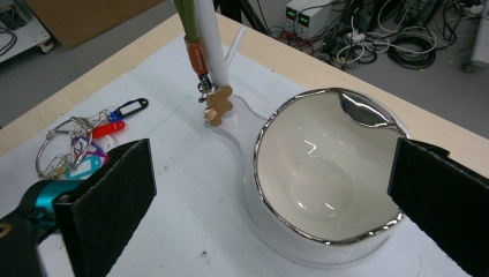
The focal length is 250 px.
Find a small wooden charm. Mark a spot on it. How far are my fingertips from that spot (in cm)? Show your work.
Where the fingertips would meet: pixel (264, 152), depth: about 11.2 cm
Small wooden charm: pixel (216, 104), depth: about 28.7 cm
Ahead = object depth - fingertip depth = 28.7 - 11.2 = 17.5 cm
Right of the fingertips: about -4.1 cm
Down from the fingertips: about -4.5 cm
Distance = sqrt(ahead^2 + right^2 + down^2) = sqrt(17.5^2 + (-4.1)^2 + (-4.5)^2) = 18.5 cm
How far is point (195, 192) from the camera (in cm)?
29.3
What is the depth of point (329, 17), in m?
1.391
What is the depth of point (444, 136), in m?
0.317
